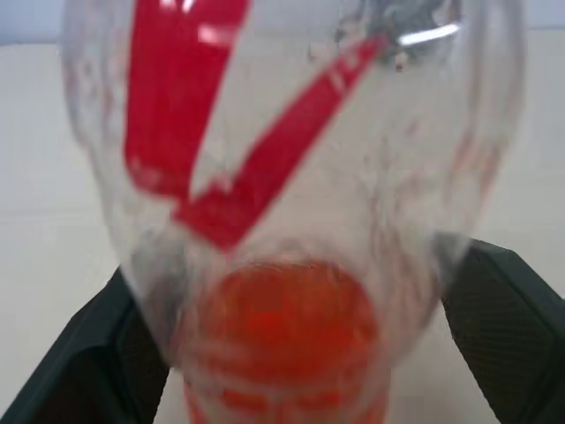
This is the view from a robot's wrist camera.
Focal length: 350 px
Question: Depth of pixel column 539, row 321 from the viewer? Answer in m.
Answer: Roughly 0.061 m.

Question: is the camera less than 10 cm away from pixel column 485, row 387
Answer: Yes.

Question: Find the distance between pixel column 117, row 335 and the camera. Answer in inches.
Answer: Roughly 2.4 in.

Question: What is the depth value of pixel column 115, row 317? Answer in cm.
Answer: Roughly 6.3 cm.

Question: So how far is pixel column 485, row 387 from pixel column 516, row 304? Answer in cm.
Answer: Roughly 2.2 cm.

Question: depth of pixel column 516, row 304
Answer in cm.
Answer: Roughly 6.5 cm.

